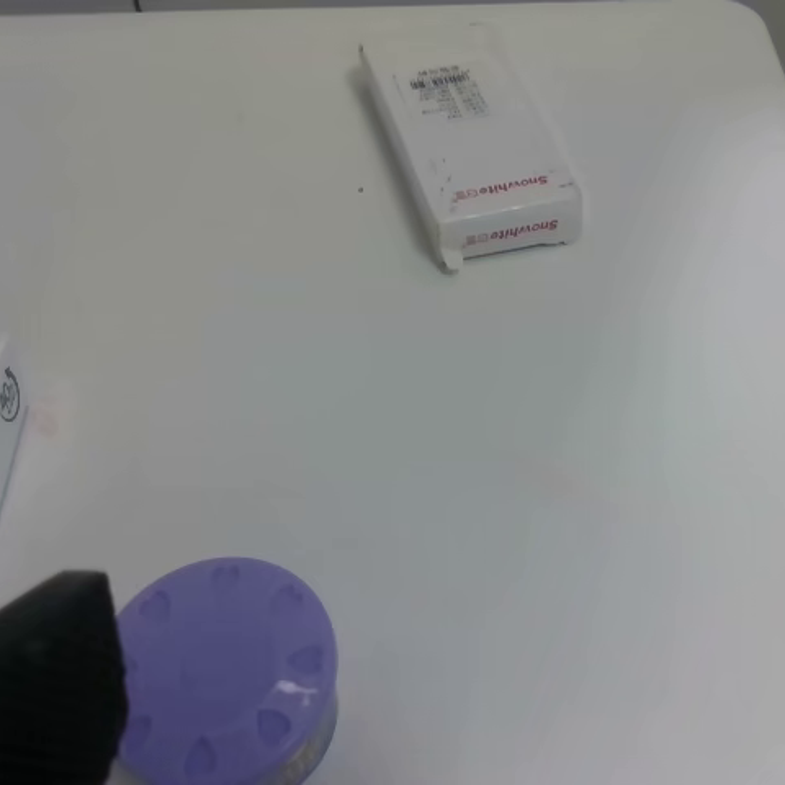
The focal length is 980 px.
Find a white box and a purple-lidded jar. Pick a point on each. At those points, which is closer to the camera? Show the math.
White box: pixel (488, 172), depth ≈ 49.5 cm
Purple-lidded jar: pixel (229, 650), depth ≈ 31.7 cm
Compare the depths: 31.7 < 49.5
Closer: purple-lidded jar
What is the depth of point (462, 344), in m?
0.466
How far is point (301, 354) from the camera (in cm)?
45.9
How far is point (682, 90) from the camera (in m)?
0.587
